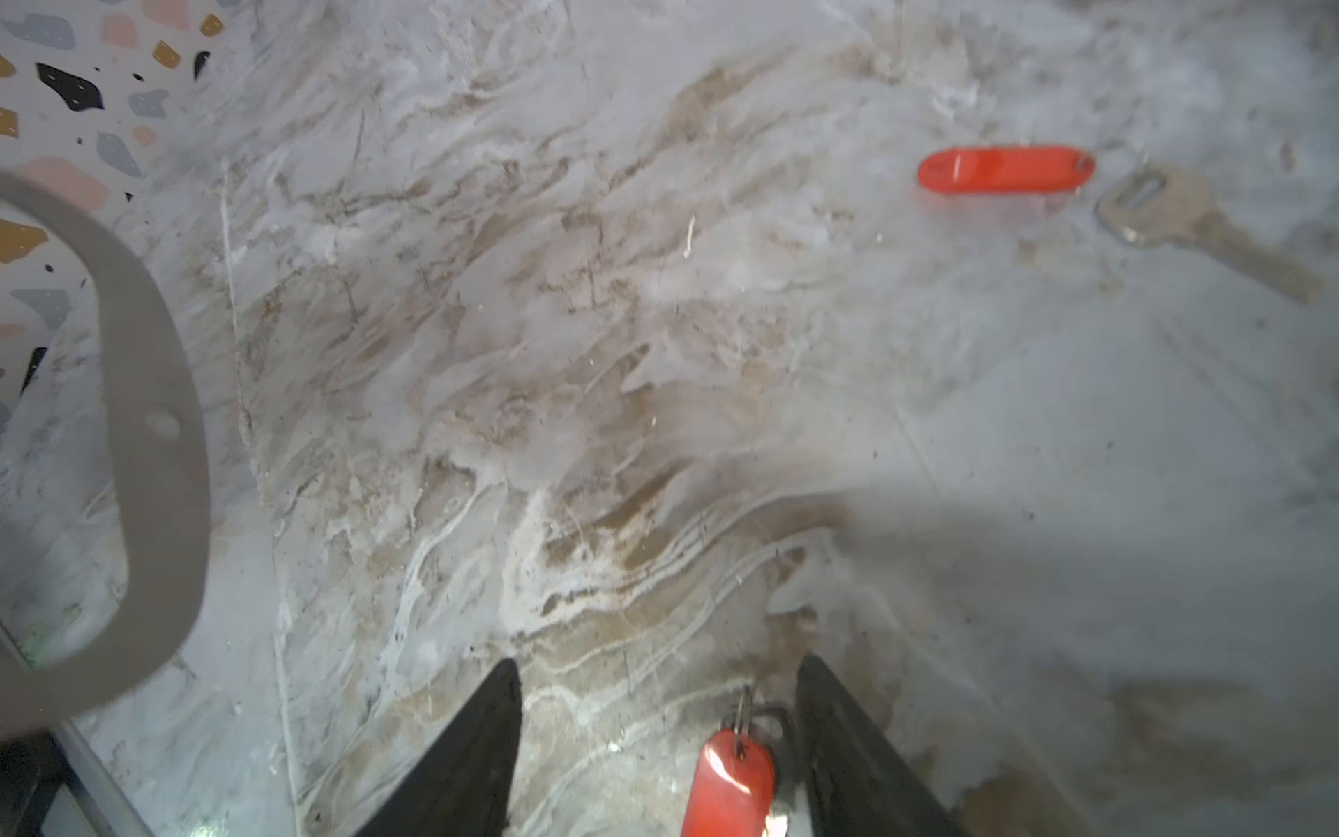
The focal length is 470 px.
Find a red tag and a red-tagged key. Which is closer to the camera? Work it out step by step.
Red tag: pixel (732, 780), depth ≈ 13.4 cm
Red-tagged key: pixel (1011, 167), depth ≈ 15.5 cm
Depths: 13.4 < 15.5
Closer: red tag
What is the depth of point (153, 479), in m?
0.306
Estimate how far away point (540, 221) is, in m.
0.238
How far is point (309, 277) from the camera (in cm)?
30.3
